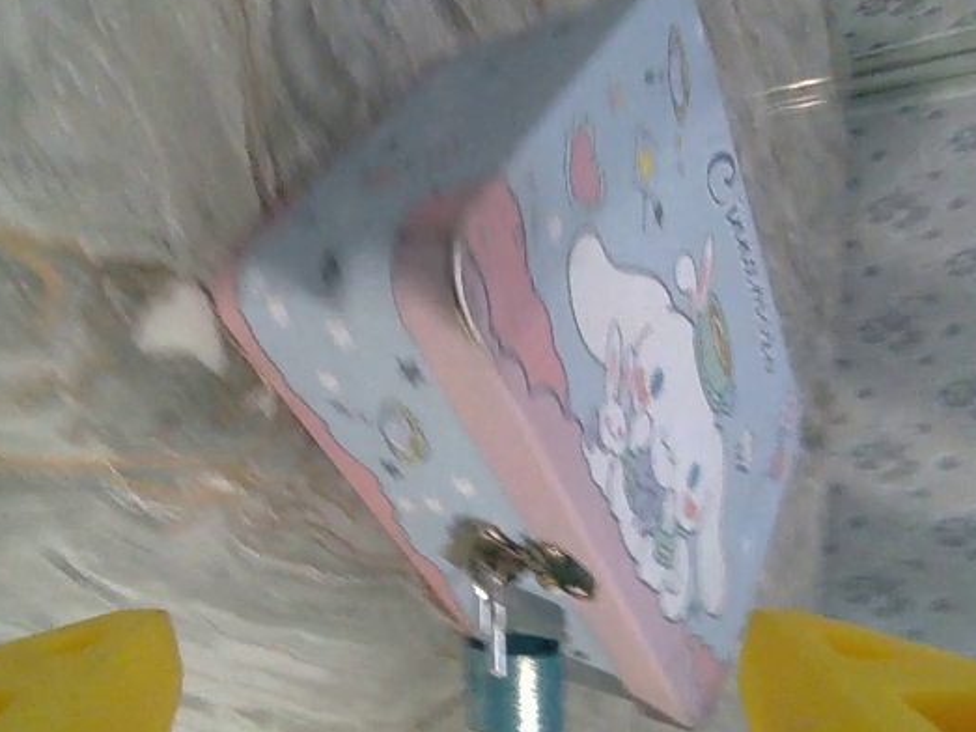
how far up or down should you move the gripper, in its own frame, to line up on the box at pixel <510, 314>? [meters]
0.025 m up

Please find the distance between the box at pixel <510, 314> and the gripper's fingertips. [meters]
0.060 m

